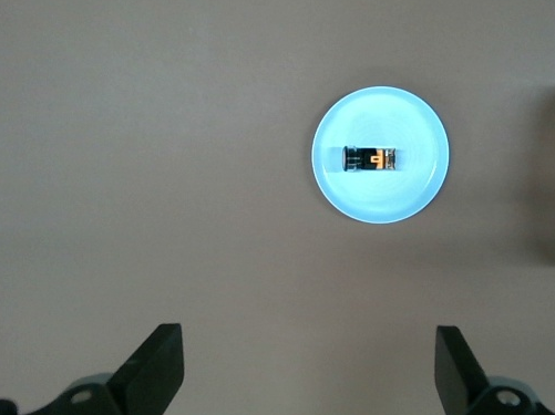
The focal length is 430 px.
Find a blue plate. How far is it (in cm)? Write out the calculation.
Location: (353, 198)
Edges: (311, 155), (449, 155)
Apparent size = 449 - 311 = 138 px
Real size ≈ 18.7 cm
Depth = focal length × real size / apparent size = 430 × 18.7 / 138 = 58.3 cm
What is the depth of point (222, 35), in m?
0.578
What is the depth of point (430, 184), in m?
0.591
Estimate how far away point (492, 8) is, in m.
0.574
